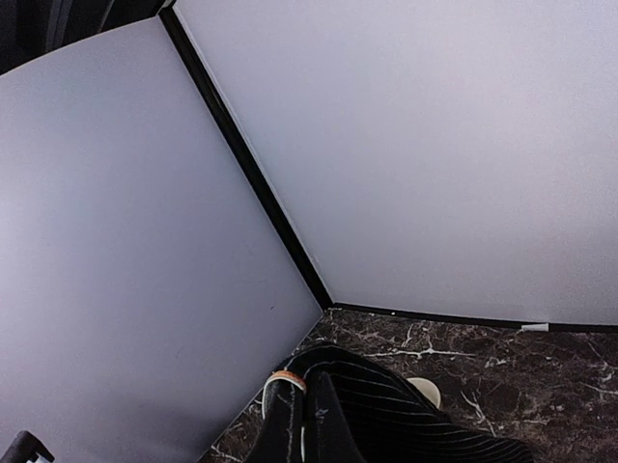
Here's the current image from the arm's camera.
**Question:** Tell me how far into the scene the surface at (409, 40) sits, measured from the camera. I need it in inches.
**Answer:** 17.0 inches

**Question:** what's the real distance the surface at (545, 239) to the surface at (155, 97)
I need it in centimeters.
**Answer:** 84.6 centimeters

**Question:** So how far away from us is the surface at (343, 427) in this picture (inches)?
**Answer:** 2.8 inches

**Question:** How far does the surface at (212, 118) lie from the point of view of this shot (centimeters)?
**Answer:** 77.7 centimeters

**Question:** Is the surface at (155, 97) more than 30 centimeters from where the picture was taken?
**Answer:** yes

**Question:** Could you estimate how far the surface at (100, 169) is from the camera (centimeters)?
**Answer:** 58.8 centimeters

